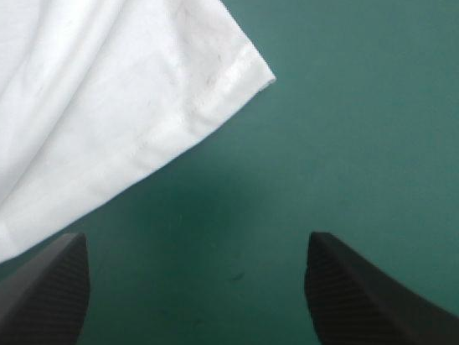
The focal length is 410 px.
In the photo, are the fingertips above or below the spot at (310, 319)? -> above
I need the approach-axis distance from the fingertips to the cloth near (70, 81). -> 11.1 centimetres
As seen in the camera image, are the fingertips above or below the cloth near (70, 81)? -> below
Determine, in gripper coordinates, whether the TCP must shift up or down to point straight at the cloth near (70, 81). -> up
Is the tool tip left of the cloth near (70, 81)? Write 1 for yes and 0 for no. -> 0
